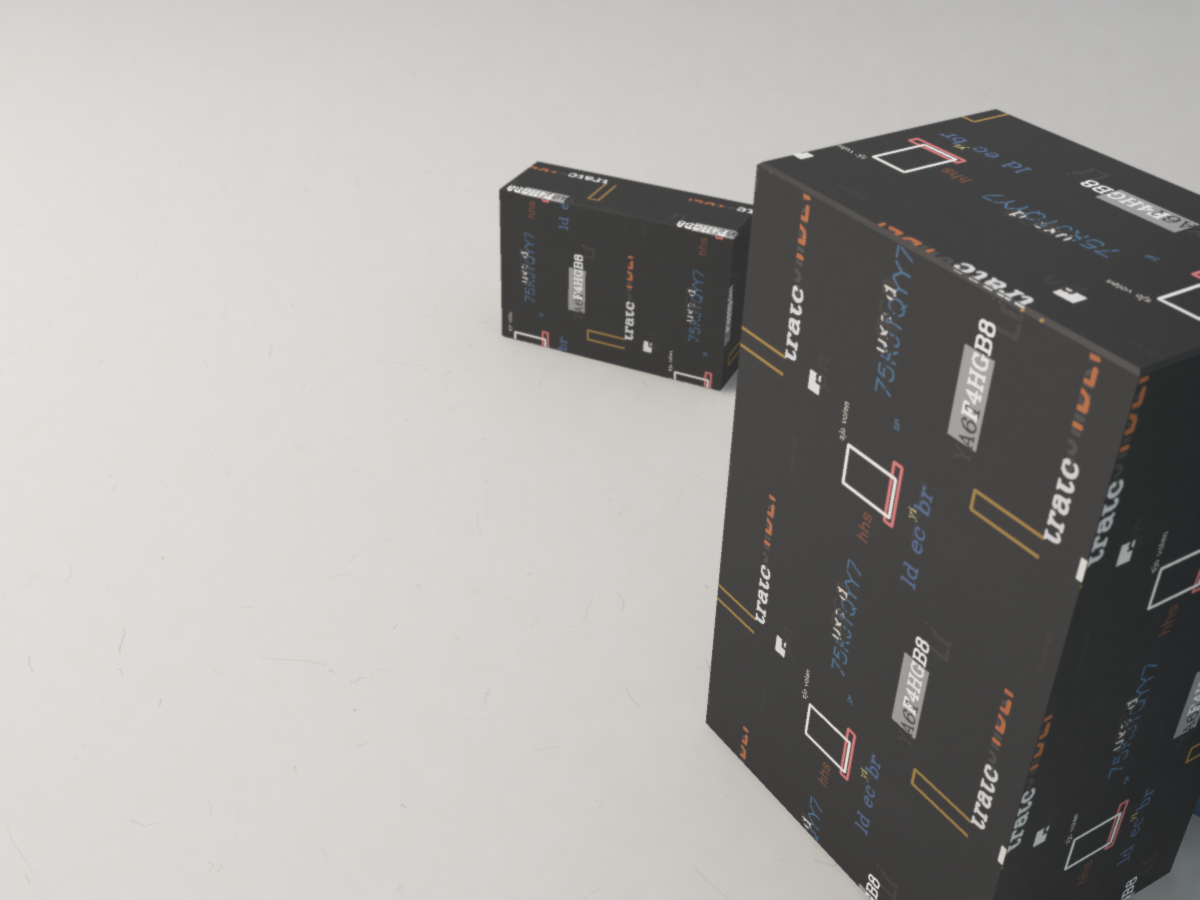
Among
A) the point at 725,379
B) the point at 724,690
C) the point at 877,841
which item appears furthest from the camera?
the point at 725,379

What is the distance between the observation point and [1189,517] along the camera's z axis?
241 millimetres

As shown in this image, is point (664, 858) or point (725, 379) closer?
point (664, 858)

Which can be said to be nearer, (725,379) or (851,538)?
(851,538)

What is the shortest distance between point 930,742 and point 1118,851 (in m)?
0.06

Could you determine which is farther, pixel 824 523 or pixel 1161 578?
pixel 824 523

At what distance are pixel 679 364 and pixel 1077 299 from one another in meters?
0.28

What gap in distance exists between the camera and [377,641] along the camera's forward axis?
0.39 metres

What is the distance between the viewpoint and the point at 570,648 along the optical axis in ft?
1.27

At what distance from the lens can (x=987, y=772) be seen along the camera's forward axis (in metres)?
0.27

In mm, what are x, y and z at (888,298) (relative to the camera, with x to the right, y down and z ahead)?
(53, -28, 253)

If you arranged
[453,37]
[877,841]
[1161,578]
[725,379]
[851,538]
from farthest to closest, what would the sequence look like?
[453,37] → [725,379] → [877,841] → [851,538] → [1161,578]

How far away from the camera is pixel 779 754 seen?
33.4 cm

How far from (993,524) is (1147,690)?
54mm

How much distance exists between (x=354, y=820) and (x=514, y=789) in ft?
0.13

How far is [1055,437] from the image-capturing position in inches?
8.94

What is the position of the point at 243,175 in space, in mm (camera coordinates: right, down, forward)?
(-173, -133, 665)

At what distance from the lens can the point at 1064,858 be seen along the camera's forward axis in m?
0.29

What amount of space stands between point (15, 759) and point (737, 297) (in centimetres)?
28.0

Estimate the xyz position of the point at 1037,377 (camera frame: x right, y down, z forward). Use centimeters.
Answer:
(7.3, -1.2, 22.7)

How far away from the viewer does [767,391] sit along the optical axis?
29.5cm

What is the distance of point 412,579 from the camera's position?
411 mm

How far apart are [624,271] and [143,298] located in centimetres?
20.4
